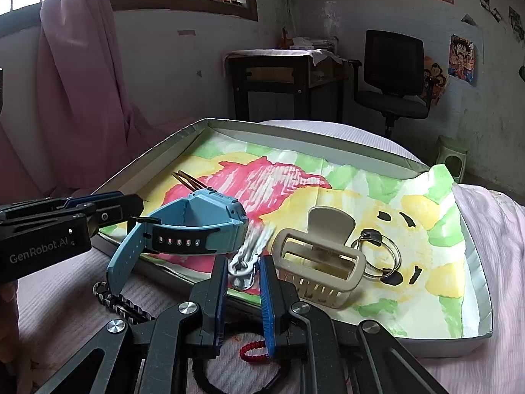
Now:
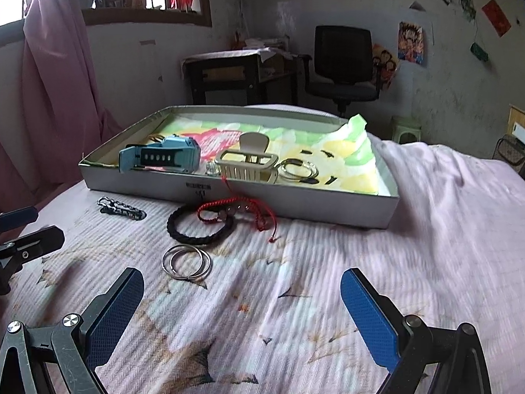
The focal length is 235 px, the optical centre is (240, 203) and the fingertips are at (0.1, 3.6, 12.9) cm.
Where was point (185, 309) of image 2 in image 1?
out of view
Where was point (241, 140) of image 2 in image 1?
[310, 219]
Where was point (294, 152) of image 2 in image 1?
[371, 217]
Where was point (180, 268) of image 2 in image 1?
out of view
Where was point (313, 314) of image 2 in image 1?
out of view
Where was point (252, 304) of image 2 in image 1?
out of view
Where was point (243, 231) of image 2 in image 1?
[302, 381]
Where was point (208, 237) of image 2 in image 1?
[252, 393]
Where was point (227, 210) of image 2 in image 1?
[284, 353]
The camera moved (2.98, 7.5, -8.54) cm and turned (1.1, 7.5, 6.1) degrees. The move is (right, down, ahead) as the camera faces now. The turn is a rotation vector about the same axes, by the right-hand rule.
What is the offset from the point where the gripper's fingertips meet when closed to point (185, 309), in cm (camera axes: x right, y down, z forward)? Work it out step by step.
Match in image 1: out of view, so can't triangulate
Depth: about 12.9 cm
Right of the camera: about -3.3 cm
Down from the camera: about 6.4 cm
From the fingertips = (right, down, depth) - fingertips = (-3.3, 6.4, 12.9) - (0.1, 3.6, 12.9) = (-3.4, 2.8, 0.0) cm
Between the fingers? no
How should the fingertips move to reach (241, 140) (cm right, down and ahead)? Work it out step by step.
Match in image 1: (310, 219)
Lens distortion: small
Without the rotation = (310, 219) rotated by (-1.1, -7.5, -6.1) degrees = (279, 217)
Parallax in y = 217 - 140 = 77 px
Pixels from centre = 217 - 203 = 14 px
Depth = (focal length * move down - pixels from centre * move ahead) / parallax = (235 * 7.5 - 14 * (-8.54)) / 77 = (1762.5 - (-119.56)) / 77 = 1882.06 / 77 = 24.4 cm
Right of the camera: about 0.2 cm
Down from the camera: about -6.7 cm
From the fingertips = (right, down, depth) - fingertips = (0.2, -6.7, 24.4) - (0.1, 3.6, 12.9) = (0.1, -10.3, 11.5) cm
Between the fingers? no
